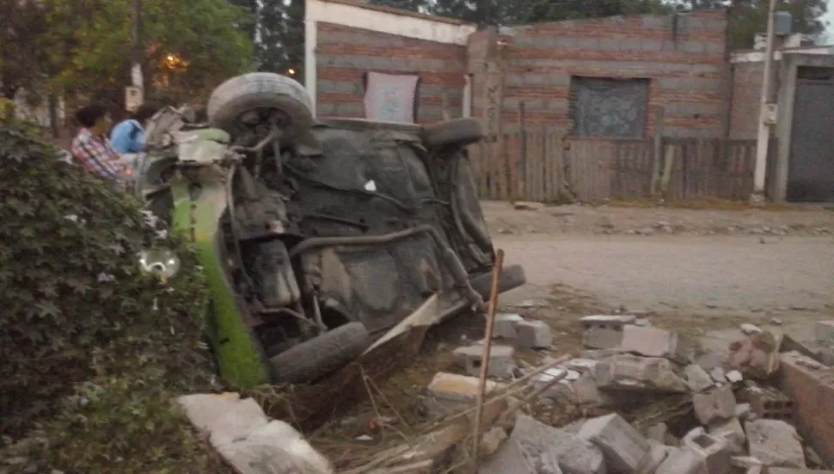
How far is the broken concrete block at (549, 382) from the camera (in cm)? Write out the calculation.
Opposite edges: (532, 393), (569, 371)
Real span ≈ 24.1 cm
Span in pixels = √((569 - 532)² + (393 - 371)²) = 43 px
Focal length ≈ 900 px
Depth = focal length × real span / span in pixels = 900 × 24.1 / 43 = 504.4 cm
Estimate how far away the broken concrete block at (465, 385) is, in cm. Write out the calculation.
Opposite edges: (432, 377), (501, 388)
Real span ≈ 34.2 cm
Span in pixels = √((501 - 432)² + (388 - 377)²) = 70 px
Depth = focal length × real span / span in pixels = 900 × 34.2 / 70 = 439.7 cm
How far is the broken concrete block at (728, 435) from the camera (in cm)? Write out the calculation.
Opposite edges: (725, 420), (738, 454)
Real span ≈ 18.1 cm
Span in pixels = √((738 - 725)² + (454 - 420)²) = 36 px
Depth = focal length × real span / span in pixels = 900 × 18.1 / 36 = 452.5 cm
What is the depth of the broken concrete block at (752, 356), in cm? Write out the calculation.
Opposite edges: (728, 355), (779, 356)
Real span ≈ 30.7 cm
Span in pixels = √((779 - 728)² + (356 - 355)²) = 51 px
Depth = focal length × real span / span in pixels = 900 × 30.7 / 51 = 541.8 cm
